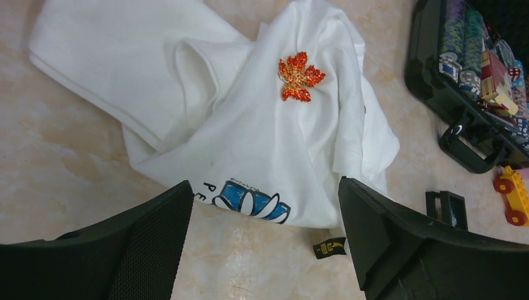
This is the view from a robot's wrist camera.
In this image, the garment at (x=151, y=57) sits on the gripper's left.
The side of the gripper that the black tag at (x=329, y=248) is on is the right.
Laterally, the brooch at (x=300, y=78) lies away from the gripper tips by 2.9 centimetres right.
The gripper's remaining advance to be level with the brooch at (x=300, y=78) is 13.0 centimetres.
